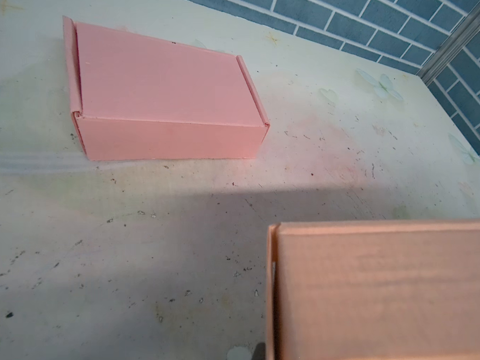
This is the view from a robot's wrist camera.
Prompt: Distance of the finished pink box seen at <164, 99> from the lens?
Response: about 19.5 cm

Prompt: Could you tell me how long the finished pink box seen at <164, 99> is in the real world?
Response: about 15.5 cm

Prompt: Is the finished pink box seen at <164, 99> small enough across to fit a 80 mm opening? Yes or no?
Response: no

